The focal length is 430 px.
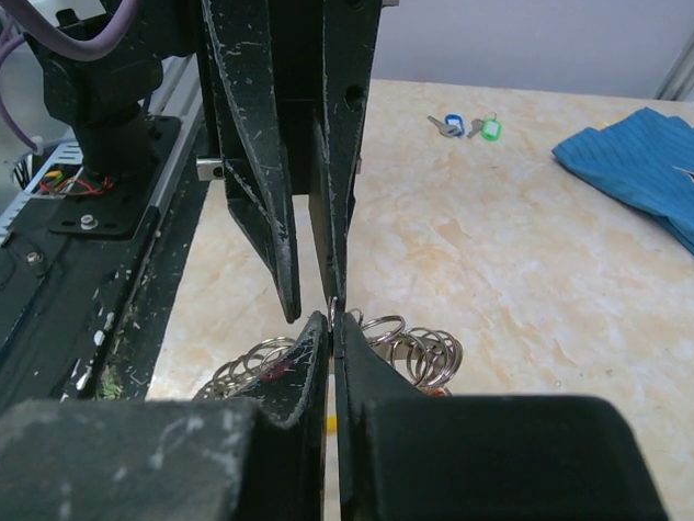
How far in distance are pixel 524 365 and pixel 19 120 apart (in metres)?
0.56

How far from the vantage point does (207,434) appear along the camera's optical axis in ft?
0.11

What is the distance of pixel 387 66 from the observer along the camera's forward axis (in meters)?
0.68

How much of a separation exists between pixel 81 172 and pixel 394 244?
1.017ft

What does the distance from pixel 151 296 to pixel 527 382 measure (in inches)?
12.04

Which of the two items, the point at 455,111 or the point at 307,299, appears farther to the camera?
the point at 455,111

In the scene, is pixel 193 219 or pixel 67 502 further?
pixel 193 219

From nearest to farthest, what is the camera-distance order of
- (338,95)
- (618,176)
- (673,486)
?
1. (338,95)
2. (673,486)
3. (618,176)

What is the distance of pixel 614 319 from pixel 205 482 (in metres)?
0.41

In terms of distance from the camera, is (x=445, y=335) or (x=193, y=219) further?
(x=193, y=219)

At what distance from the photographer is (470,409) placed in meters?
0.04

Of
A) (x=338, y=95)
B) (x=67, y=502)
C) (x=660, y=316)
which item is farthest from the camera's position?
(x=660, y=316)

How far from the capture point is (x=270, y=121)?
0.15 meters

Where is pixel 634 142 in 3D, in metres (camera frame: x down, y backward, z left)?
(-0.146, -0.525, -0.354)

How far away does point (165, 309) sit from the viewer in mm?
351

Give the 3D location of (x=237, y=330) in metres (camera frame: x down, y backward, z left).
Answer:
(0.053, -0.324, 0.083)

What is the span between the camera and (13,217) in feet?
1.24

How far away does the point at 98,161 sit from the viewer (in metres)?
0.40

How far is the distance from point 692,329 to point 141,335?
45.4 cm

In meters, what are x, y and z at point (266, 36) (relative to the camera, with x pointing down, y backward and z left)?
(-0.075, -0.145, 0.027)

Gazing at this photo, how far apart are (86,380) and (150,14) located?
0.23m

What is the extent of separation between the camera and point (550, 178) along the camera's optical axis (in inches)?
19.53

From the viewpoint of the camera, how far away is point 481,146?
1.742 feet
